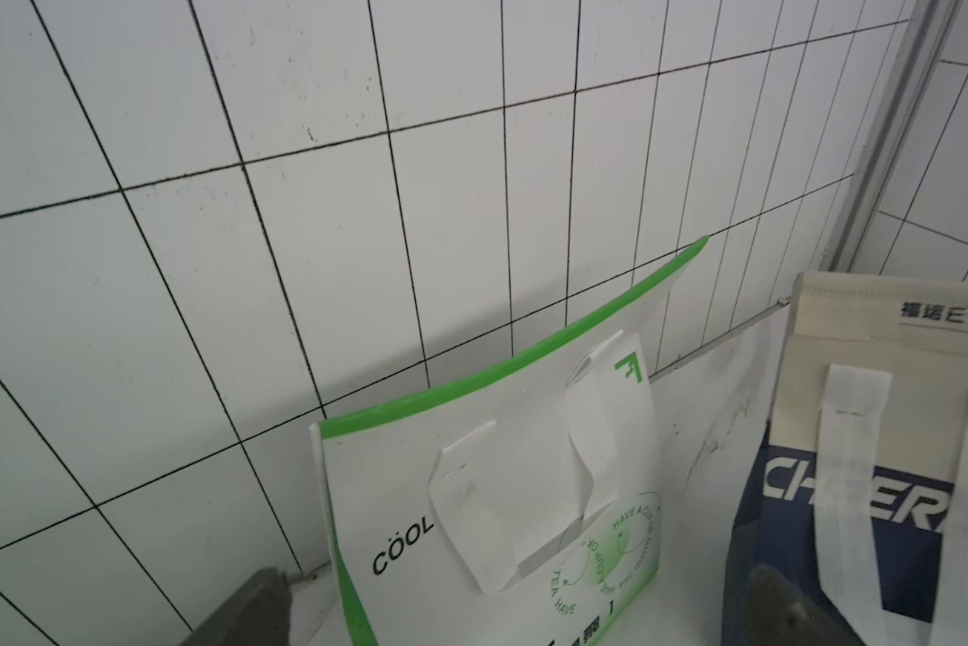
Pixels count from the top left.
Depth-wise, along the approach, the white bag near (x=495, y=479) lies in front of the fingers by 4 inches.
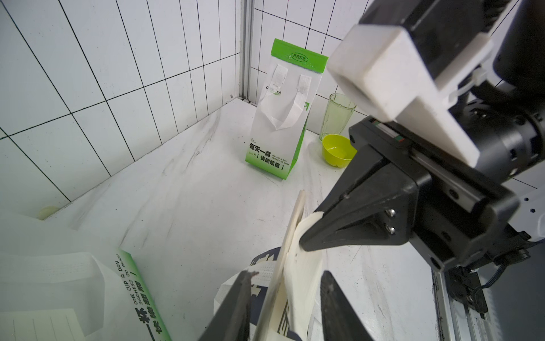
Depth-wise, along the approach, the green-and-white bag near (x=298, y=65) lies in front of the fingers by 15 inches.
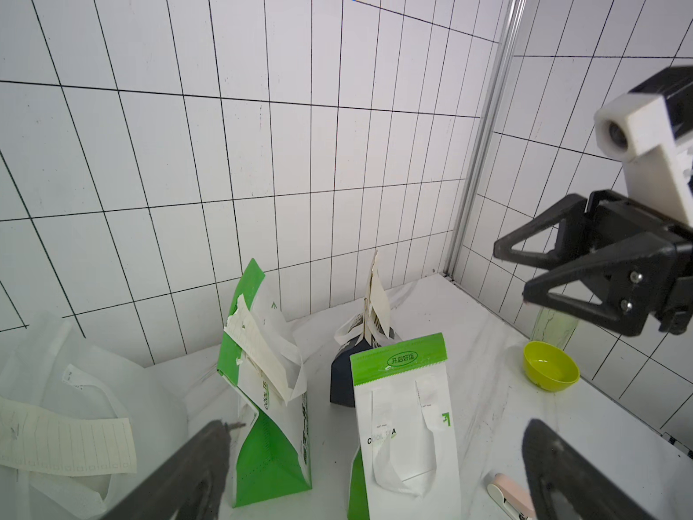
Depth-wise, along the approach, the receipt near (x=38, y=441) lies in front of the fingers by 4 inches.
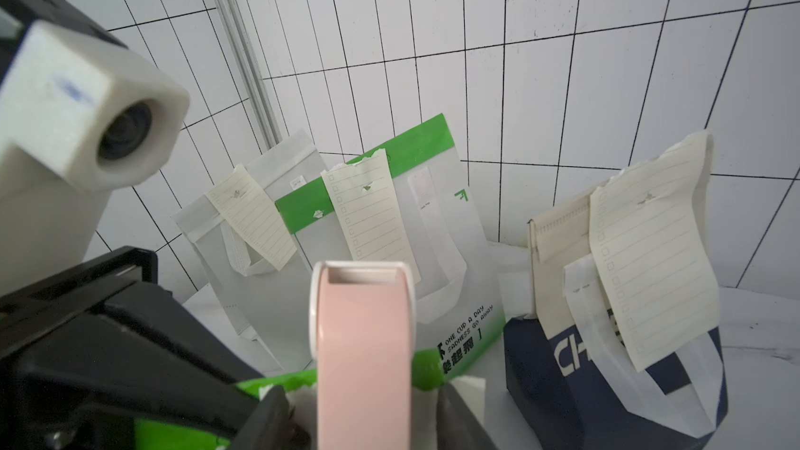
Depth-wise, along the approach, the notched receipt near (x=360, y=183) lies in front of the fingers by 9 inches.
